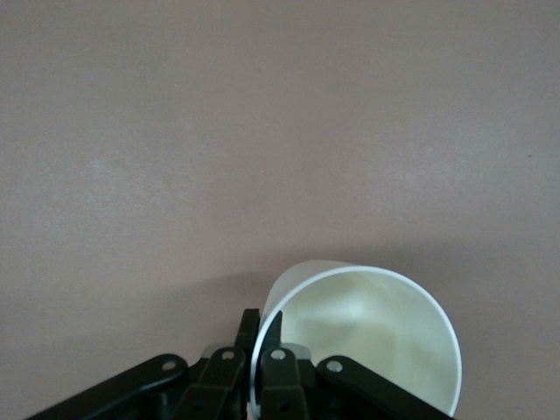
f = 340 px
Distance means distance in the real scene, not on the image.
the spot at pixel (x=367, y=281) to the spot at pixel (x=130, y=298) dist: 16.5 cm.
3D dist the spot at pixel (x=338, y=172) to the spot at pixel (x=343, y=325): 11.6 cm.
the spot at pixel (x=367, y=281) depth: 18.7 cm.
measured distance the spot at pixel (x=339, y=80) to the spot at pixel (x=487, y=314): 22.0 cm.
